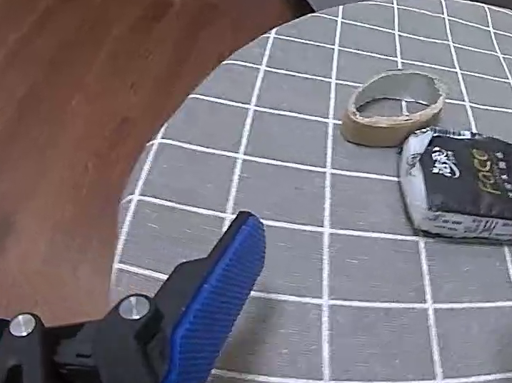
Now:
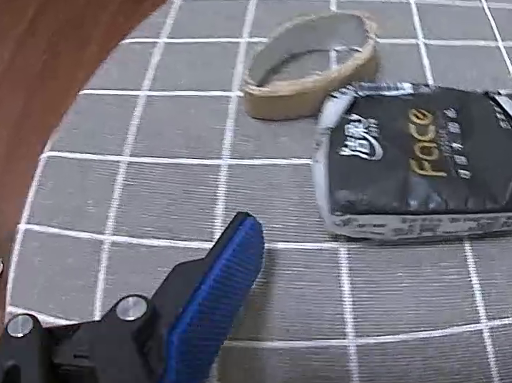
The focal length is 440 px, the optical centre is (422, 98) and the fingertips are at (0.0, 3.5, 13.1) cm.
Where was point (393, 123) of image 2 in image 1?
[462, 156]
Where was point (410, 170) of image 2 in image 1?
[478, 187]
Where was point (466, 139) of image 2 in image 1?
[510, 173]
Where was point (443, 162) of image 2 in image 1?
[498, 185]
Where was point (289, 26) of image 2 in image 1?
[380, 77]
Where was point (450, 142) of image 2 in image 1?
[500, 174]
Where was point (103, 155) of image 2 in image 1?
[218, 150]
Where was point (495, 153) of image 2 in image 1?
out of view
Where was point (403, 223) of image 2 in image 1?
[473, 222]
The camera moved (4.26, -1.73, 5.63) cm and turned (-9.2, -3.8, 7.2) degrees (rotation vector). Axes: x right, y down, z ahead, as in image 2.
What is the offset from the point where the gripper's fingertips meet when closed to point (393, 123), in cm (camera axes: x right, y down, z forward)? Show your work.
Same point in image 1: (462, 156)
Lens distortion: small
Without the rotation = (462, 156) rotated by (9.2, 3.8, -7.2) degrees = (494, 78)
Disparity in x = 494 - 393 = 101 px
Pixels from centre = 494 - 422 = 72 px
Depth = (focal length · move right - pixels from centre · move ahead) / disparity = (440 · 4.26 - 72 · 5.63) / 101 = (1874.4 - 405.36) / 101 = 1469.04 / 101 = 14.5 cm
Right of the camera = (x - centre x) · depth / focal length = (393 - 422) · 14.5 / 440 = -1.0 cm
Down from the camera = (y - centre y) · depth / focal length = (123 - 98) · 14.5 / 440 = 0.8 cm
From the fingertips = (right, down, depth) - fingertips = (-1.0, 0.8, 14.5) - (0.0, 3.5, 13.1) = (-1.0, -2.7, 1.4) cm
Between the fingers? no
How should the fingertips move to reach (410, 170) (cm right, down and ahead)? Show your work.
Same point in image 1: (478, 187)
Lens distortion: small
Without the rotation = (478, 187) rotated by (9.2, 3.8, -7.2) degrees = (513, 106)
Disparity in x = 513 - 410 = 103 px
Pixels from centre = 513 - 422 = 91 px
Depth = (focal length · move right - pixels from centre · move ahead) / disparity = (440 · 4.26 - 91 · 5.63) / 103 = (1874.4 - 512.33) / 103 = 1362.07 / 103 = 13.2 cm
Right of the camera = (x - centre x) · depth / focal length = (410 - 422) · 13.2 / 440 = -0.4 cm
Down from the camera = (y - centre y) · depth / focal length = (170 - 98) · 13.2 / 440 = 2.2 cm
From the fingertips = (right, down, depth) - fingertips = (-0.4, 2.2, 13.2) - (0.0, 3.5, 13.1) = (-0.4, -1.3, 0.1) cm
Between the fingers? maybe
